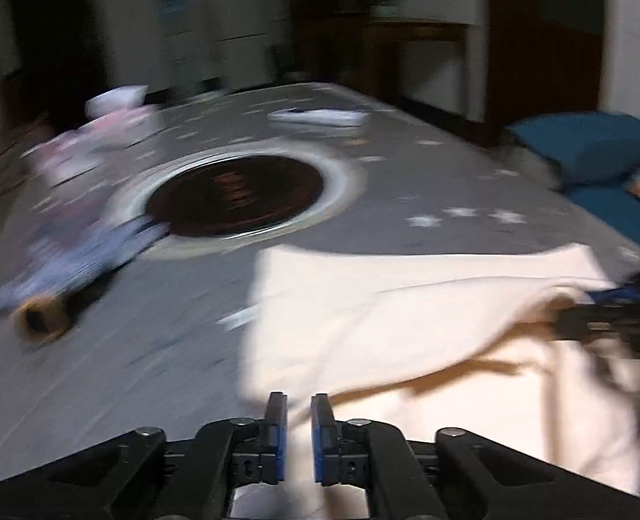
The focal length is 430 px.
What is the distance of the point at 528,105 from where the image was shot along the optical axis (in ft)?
7.388

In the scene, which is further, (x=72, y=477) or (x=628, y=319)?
(x=628, y=319)

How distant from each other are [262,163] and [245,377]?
384 mm

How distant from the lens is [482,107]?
2368 mm

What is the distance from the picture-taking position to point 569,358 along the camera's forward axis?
22.8 cm

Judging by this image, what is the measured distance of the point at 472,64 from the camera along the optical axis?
2.318 metres

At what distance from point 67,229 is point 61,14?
15.191 ft

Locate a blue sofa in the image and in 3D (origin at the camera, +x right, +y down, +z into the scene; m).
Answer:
(586,152), at (0.790, -0.334, 1.076)

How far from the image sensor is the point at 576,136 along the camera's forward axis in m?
1.100

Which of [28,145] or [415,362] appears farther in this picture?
[28,145]

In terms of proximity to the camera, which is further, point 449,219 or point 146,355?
point 449,219

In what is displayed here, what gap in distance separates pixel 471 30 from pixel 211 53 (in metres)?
3.102

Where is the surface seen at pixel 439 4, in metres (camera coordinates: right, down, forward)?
(0.777, -1.660, 2.351)

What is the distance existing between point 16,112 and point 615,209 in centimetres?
454.9

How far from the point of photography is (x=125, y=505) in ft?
0.203

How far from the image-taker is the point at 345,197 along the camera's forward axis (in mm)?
469

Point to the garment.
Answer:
[383, 308]

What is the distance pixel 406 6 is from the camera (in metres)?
2.607

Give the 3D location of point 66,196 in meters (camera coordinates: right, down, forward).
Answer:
(-0.378, -0.104, 0.563)
